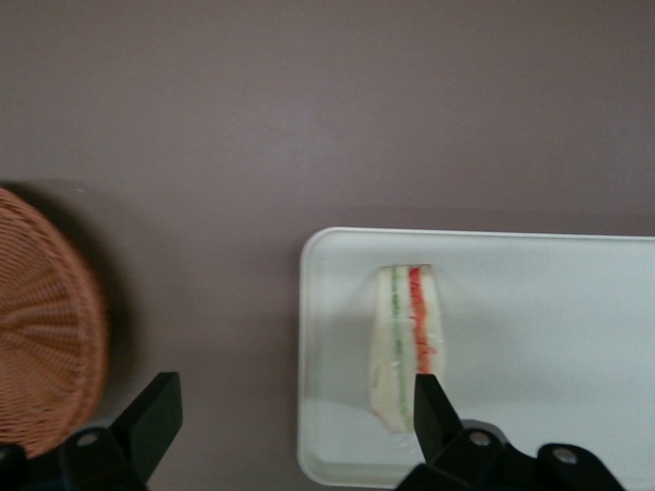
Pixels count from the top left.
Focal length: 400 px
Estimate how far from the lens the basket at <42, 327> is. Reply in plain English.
It's about 38.8cm away.
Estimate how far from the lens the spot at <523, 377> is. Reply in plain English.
It's about 39.0cm away.
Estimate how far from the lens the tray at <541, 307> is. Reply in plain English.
It's about 37.9cm away.
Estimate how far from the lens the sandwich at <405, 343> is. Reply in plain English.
It's about 35.8cm away.
